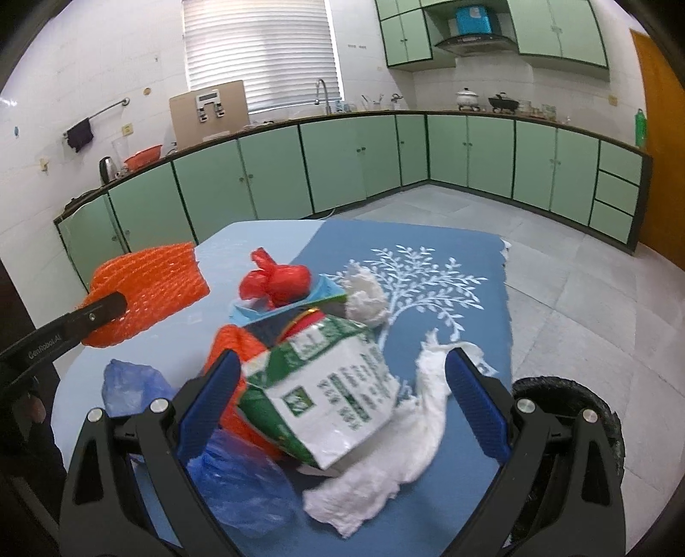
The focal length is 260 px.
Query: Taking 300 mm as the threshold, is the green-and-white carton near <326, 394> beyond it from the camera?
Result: no
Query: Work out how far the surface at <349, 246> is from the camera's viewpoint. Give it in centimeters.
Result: 41.7 cm
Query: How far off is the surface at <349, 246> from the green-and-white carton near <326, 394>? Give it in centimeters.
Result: 30.7 cm
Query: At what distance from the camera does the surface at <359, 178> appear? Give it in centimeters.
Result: 199.4 cm
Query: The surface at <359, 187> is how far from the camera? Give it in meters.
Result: 2.034 m
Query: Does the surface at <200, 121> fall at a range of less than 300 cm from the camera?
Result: yes
